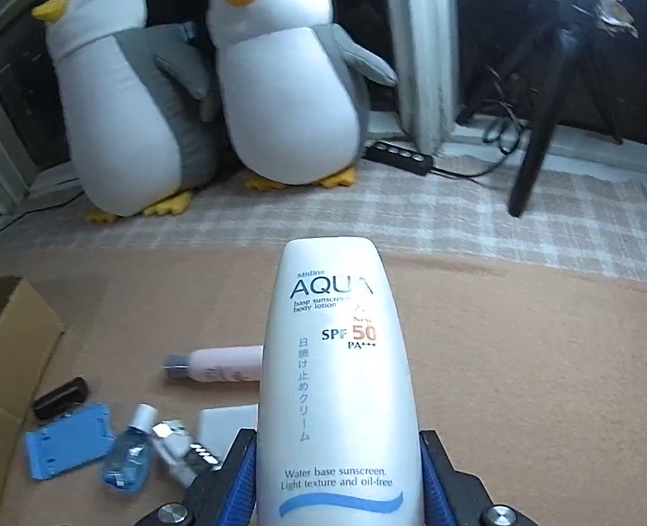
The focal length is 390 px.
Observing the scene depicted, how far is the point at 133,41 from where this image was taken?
0.958ft

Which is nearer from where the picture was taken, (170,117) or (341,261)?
(341,261)

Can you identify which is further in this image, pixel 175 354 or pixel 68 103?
pixel 68 103

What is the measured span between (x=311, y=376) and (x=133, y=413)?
0.182 m

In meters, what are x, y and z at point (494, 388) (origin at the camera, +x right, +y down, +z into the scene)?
(0.094, 0.066, 0.193)

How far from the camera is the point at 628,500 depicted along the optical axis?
0.420 feet

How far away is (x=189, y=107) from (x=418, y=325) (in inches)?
11.54

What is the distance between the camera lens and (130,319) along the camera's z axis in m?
0.284

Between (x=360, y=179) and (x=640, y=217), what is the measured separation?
265 millimetres

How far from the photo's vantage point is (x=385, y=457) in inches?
3.44

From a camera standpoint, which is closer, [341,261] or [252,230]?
[341,261]

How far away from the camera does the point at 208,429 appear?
0.182m

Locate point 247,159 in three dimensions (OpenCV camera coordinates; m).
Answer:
(-0.069, -0.096, 0.350)

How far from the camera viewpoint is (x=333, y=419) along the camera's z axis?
93 millimetres

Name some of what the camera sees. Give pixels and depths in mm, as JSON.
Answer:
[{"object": "blue card", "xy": [67, 450], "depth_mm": 201}, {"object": "black tripod", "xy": [544, 138], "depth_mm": 258}, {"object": "white charger", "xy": [223, 428], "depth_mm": 181}, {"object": "white sunscreen tube", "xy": [341, 406], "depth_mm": 96}, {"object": "small blue bottle", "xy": [128, 456], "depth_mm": 187}, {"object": "pink bottle", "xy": [220, 371], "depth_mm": 216}]

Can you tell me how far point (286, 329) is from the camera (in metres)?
0.117

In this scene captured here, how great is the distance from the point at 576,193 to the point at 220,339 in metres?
0.325

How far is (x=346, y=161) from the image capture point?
1.128ft
